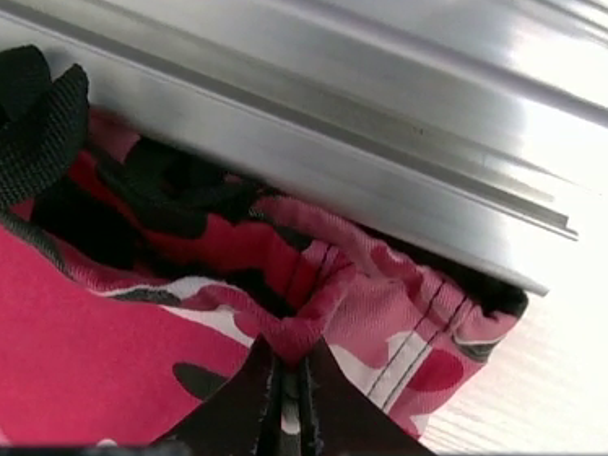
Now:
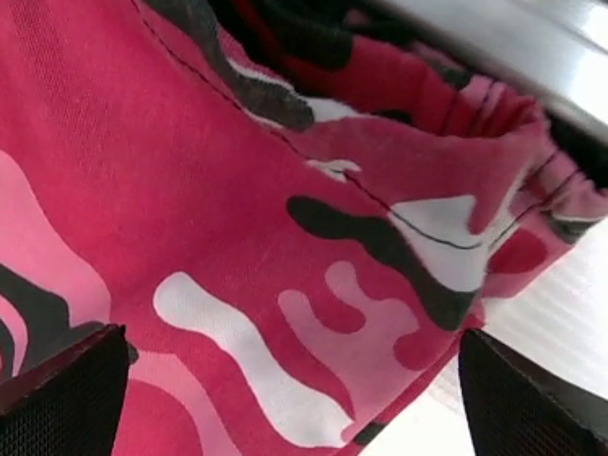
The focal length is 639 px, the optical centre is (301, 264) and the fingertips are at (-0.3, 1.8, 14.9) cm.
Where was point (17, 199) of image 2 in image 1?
out of view
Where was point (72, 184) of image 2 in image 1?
out of view
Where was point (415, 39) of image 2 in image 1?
[275, 197]
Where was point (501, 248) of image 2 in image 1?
[420, 368]
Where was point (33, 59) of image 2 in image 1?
out of view
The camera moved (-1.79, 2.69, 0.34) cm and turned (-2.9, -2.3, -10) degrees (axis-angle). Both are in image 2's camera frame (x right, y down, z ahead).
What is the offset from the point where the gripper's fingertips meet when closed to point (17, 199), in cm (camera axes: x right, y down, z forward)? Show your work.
Same point in image 1: out of view, so can't triangulate
Depth ≈ 20.2 cm
Right of the camera = (x − centre x) × depth ÷ focal length = (17 − 301) × 20.2 ÷ 639 = -9.0 cm
Down from the camera = (y − centre y) × depth ÷ focal length = (199 − 264) × 20.2 ÷ 639 = -2.1 cm
Offset = (right, down, depth) − fingertips = (-9.0, -2.1, 20.2) − (-0.3, 1.8, 14.9) = (-8.7, -3.9, 5.3) cm
Between the fingers? no
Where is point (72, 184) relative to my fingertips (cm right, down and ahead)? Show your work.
Same point in image 1: out of view, so can't triangulate
Depth ≈ 18.7 cm
Right of the camera = (x − centre x) × depth ÷ focal length = (72 − 301) × 18.7 ÷ 639 = -6.7 cm
Down from the camera = (y − centre y) × depth ÷ focal length = (184 − 264) × 18.7 ÷ 639 = -2.3 cm
Offset = (right, down, depth) − fingertips = (-6.7, -2.3, 18.7) − (-0.3, 1.8, 14.9) = (-6.4, -4.1, 3.8) cm
Between the fingers? no
